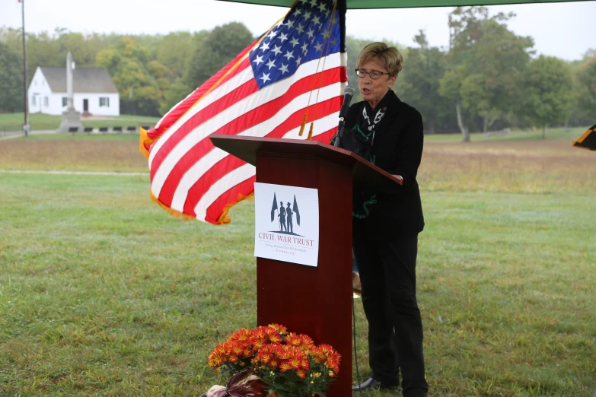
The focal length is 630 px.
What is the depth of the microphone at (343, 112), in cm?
285.2
